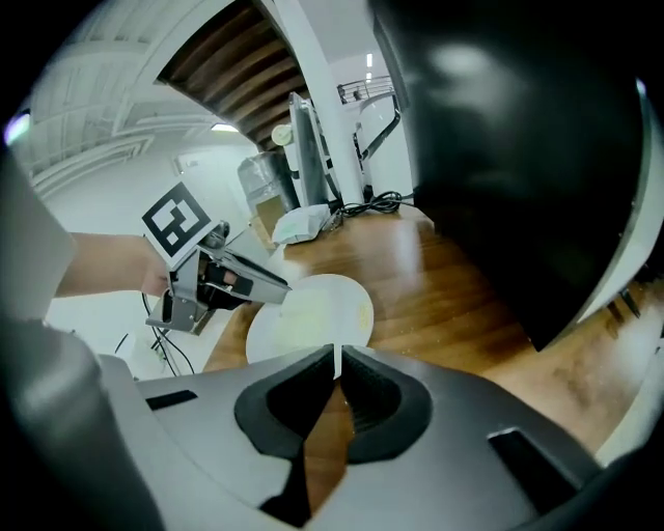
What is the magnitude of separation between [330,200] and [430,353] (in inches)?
96.37

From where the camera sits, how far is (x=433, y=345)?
0.134 metres

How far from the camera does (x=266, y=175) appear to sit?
257.7cm

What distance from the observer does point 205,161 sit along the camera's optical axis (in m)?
3.647

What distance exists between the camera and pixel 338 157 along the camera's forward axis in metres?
1.238

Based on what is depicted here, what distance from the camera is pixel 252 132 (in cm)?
301.6

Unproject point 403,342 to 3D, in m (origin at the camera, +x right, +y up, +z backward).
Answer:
(0.074, -0.079, -0.149)

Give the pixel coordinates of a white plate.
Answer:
(311, 311)

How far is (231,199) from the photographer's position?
15.477ft

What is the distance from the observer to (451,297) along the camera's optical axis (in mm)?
171

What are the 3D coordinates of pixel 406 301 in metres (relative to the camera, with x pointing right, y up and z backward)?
(0.095, -0.043, -0.192)

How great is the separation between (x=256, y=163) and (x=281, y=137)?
1884 mm

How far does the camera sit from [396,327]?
0.167m

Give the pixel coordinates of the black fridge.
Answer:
[519, 156]
